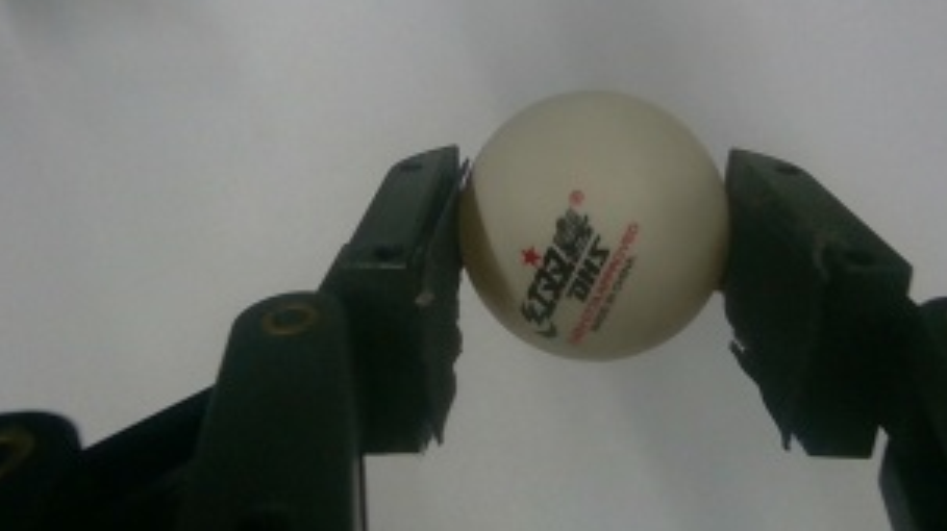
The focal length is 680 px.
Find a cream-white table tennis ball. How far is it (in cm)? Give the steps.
Location: (595, 195)
Edges: (460, 224), (726, 224)
Size in pixels = 726 - 460 = 266 px
True size: about 3.7 cm
Depth = focal length * true size / size in pixels = 680 * 3.7 / 266 = 9.5 cm
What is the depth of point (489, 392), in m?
0.279
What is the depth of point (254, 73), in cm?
27.9
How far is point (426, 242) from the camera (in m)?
0.081
